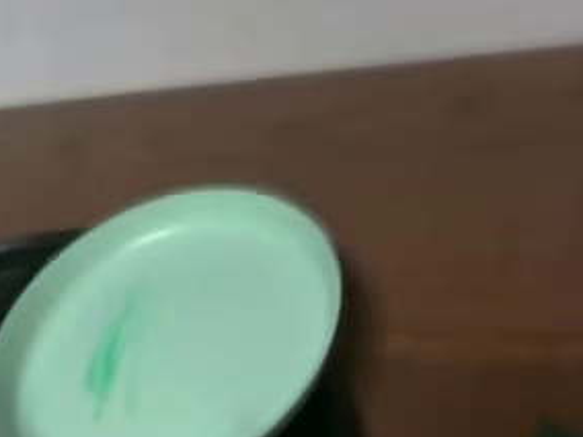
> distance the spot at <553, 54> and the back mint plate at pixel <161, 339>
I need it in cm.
roughly 40.3 cm
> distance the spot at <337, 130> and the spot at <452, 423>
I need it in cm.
roughly 27.8 cm
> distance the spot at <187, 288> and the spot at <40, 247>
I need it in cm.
roughly 12.2 cm
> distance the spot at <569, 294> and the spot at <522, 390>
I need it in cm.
roughly 6.7 cm
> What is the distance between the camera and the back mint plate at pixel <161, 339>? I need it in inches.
It's roughly 12.7 in from the lens.
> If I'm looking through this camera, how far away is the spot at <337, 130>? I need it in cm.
Looks like 51.9 cm.
